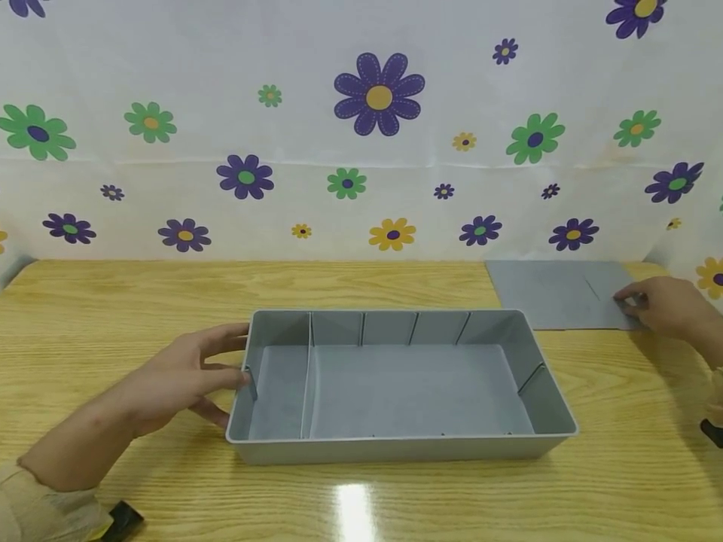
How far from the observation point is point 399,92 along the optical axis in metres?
0.422

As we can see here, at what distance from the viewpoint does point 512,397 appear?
442mm

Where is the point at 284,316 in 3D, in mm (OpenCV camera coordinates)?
(-87, 58, 437)

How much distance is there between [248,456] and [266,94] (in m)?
0.419

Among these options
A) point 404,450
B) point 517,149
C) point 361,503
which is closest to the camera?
point 361,503

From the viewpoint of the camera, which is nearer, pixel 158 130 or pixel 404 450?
pixel 404 450

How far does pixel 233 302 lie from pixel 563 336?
44.9 centimetres

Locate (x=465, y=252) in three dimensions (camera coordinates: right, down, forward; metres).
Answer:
(0.164, -0.032, 0.608)

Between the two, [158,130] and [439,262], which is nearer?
[158,130]

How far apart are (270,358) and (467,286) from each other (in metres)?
0.308

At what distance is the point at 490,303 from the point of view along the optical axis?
557 mm

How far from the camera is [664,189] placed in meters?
0.532

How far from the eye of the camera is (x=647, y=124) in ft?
1.553

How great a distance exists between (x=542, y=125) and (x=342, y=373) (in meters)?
0.414

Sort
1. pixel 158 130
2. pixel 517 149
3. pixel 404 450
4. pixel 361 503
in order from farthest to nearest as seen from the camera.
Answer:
pixel 517 149
pixel 158 130
pixel 404 450
pixel 361 503

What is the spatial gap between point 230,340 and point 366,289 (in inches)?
8.78

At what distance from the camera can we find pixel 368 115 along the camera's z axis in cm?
43.8

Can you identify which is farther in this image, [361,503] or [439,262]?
[439,262]

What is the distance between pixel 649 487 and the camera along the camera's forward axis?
378 mm

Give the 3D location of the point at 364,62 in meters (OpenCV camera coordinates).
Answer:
(0.003, -0.239, 0.397)

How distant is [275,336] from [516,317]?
29.0 centimetres

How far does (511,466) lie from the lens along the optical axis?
1.279 feet

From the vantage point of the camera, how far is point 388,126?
0.449 metres
